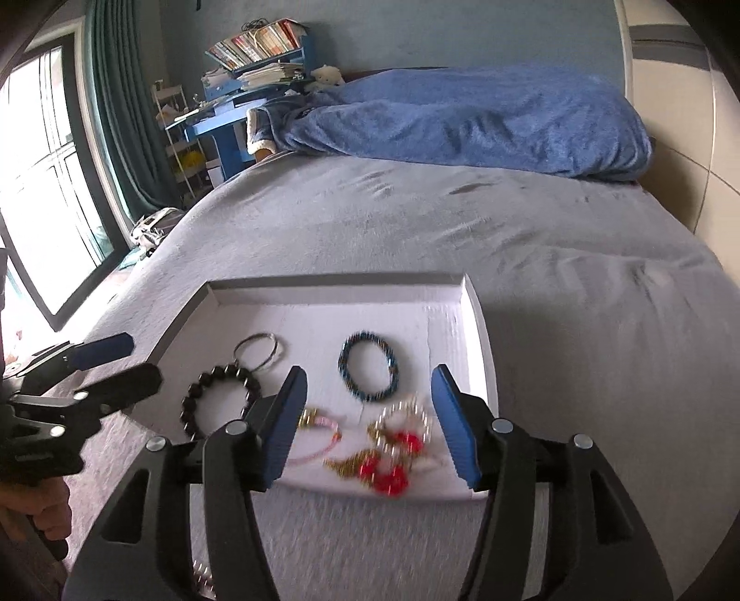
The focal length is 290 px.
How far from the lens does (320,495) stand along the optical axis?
0.499 feet

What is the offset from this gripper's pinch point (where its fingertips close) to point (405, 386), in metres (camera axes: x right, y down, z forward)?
(0.029, 0.026, 0.079)

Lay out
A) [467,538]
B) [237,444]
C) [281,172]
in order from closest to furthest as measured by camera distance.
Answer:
[237,444], [467,538], [281,172]

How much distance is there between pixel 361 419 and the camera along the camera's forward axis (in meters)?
0.192

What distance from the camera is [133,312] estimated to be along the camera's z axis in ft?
1.067

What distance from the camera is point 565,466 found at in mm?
55

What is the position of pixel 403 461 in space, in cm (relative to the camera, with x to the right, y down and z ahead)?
(2.3, 9.7, 15.6)

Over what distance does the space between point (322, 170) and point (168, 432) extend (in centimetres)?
72.4

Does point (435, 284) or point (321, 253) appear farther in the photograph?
point (321, 253)

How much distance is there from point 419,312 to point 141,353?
0.331 metres

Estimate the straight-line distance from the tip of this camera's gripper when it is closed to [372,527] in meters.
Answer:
0.099

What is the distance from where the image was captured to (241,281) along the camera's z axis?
29.1 cm

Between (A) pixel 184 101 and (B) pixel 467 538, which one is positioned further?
(A) pixel 184 101

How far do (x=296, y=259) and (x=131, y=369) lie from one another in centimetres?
29.3

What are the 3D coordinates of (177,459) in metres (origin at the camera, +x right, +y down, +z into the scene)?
(-0.057, 0.047, 0.062)

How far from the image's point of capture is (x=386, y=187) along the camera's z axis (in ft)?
1.784

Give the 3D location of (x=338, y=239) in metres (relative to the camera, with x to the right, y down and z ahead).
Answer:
(-0.040, -0.093, 0.403)

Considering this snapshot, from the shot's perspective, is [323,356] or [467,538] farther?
[323,356]

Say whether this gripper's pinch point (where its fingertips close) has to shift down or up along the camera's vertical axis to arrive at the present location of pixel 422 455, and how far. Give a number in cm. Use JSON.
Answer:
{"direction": "down", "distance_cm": 5.8}

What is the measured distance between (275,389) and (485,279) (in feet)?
0.795

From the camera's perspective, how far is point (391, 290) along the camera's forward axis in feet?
0.881

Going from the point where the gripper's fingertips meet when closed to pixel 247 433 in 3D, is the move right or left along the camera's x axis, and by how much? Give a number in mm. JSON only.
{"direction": "left", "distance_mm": 36}

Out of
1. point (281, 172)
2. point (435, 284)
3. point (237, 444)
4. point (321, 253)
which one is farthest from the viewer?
point (281, 172)

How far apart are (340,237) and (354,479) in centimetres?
32.7

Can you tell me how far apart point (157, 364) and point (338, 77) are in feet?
5.271

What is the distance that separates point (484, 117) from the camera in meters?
0.664

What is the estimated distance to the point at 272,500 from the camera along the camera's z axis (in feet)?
0.489
